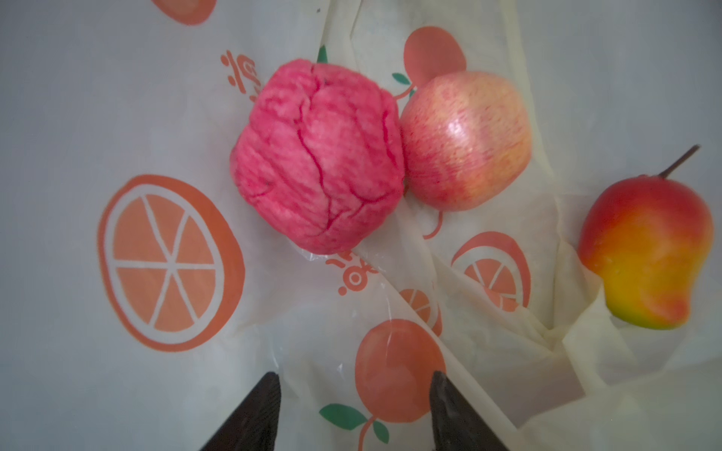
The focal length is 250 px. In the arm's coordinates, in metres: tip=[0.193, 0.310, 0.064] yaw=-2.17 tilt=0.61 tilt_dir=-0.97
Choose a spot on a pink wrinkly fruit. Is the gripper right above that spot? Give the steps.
Pink wrinkly fruit: pixel (320, 164)
Going straight down, the gripper lands at: (330, 342)
Offset right in the picture ≈ -0.014 m
Offset up in the picture ≈ 0.075 m
Picture right, in the arm's axes = (cos(yaw), sin(yaw)) = (cos(-2.17), sin(-2.17)) = (-0.564, -0.826)
Picture up, in the arm's axes = (-sin(yaw), cos(yaw)) = (0.826, -0.564)
Move = offset right * picture right + offset up * picture up = -0.014 * (-0.564, -0.826) + 0.075 * (0.826, -0.564) = (0.070, -0.031) m
Target = tip + move = (0.193, 0.310) + (0.070, -0.031) = (0.263, 0.279) m
Distance to move = sqrt(0.070^2 + (-0.031)^2) = 0.077 m
Lined up (within 0.02 m)? 0.077 >= 0.02, so no
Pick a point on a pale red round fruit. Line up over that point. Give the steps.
Pale red round fruit: pixel (467, 141)
Going straight down, the gripper lands at: (330, 342)
Offset right in the picture ≈ 0.053 m
Offset up in the picture ≈ 0.093 m
Picture right, in the arm's axes = (cos(yaw), sin(yaw)) = (cos(-2.17), sin(-2.17)) = (-0.564, -0.826)
Picture up, in the arm's axes = (-sin(yaw), cos(yaw)) = (0.826, -0.564)
Move = offset right * picture right + offset up * picture up = 0.053 * (-0.564, -0.826) + 0.093 * (0.826, -0.564) = (0.047, -0.096) m
Target = tip + move = (0.193, 0.310) + (0.047, -0.096) = (0.240, 0.214) m
Distance to move = sqrt(0.047^2 + (-0.096)^2) = 0.107 m
Lined up already (within 0.02 m)? 0.107 >= 0.02, so no
